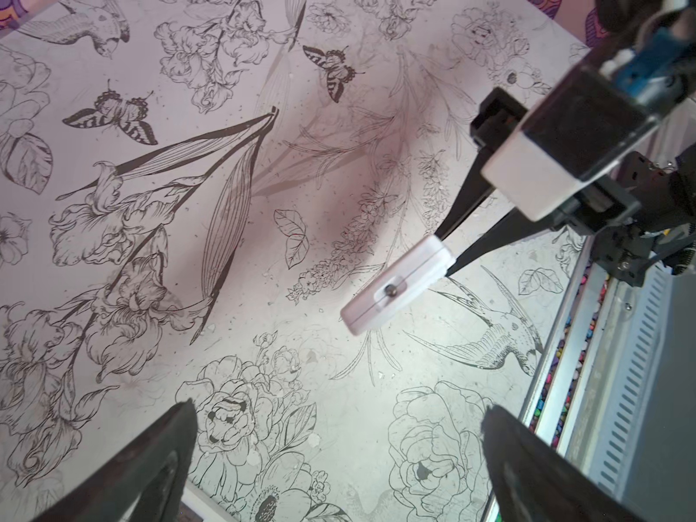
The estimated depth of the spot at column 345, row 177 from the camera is 35.9 centimeters.
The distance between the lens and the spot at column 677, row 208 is 37.0 centimeters.
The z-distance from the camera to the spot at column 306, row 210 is 33.9 centimeters.
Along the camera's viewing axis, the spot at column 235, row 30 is 37.6 centimeters out.
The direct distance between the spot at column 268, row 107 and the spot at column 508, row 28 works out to 42.3 centimeters.
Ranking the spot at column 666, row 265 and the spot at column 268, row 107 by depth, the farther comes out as the spot at column 666, row 265.
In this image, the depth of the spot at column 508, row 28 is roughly 48.5 centimeters.
